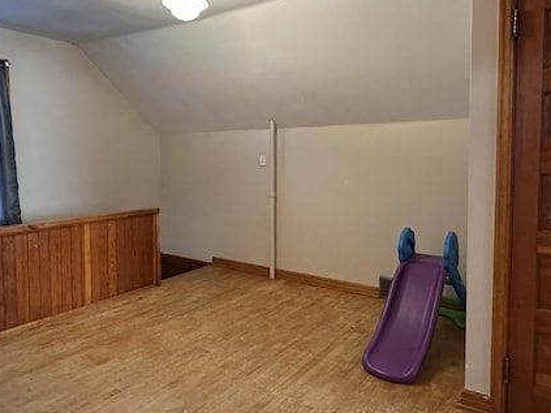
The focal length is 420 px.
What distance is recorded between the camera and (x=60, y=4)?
10.5ft

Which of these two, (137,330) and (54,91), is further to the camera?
(54,91)

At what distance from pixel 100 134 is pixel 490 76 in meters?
4.22

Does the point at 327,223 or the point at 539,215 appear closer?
the point at 539,215

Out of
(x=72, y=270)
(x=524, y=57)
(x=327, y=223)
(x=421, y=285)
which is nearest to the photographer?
(x=524, y=57)

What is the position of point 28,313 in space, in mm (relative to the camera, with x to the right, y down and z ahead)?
(-1974, 841, 3456)

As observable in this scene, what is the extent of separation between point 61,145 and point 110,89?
35.6 inches

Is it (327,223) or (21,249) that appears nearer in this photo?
(21,249)

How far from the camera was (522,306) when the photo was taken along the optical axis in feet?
6.94

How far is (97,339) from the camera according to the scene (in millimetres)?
3218

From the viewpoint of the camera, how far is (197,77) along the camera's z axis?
4.33 meters

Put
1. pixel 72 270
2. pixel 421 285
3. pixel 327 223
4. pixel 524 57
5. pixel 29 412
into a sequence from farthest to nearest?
1. pixel 327 223
2. pixel 72 270
3. pixel 421 285
4. pixel 29 412
5. pixel 524 57

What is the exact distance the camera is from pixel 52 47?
429 cm

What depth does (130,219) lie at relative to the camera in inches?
164

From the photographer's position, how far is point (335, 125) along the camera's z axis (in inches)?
166

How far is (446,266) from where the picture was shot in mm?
2941

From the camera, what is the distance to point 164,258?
582 centimetres

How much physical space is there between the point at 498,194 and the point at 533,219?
0.19m

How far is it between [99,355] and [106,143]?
278cm

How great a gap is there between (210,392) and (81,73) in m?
3.75

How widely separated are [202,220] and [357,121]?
2.38m

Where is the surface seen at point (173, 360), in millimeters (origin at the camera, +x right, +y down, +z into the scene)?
(-675, 1011, 2903)

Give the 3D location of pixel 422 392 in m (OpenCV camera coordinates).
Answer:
(0.85, 1.06, 2.52)
